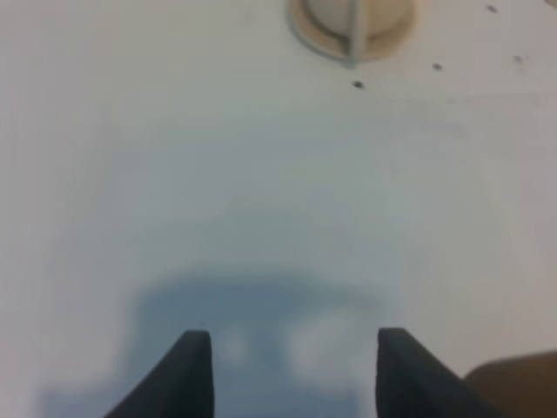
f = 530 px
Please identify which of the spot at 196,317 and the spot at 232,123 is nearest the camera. the spot at 196,317
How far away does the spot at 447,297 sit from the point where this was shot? about 35.5 centimetres
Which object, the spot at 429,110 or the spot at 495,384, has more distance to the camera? the spot at 429,110
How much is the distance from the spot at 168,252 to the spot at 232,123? about 11.3 centimetres
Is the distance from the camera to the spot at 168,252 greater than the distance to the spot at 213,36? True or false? false
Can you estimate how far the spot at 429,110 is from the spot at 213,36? about 18.9 centimetres
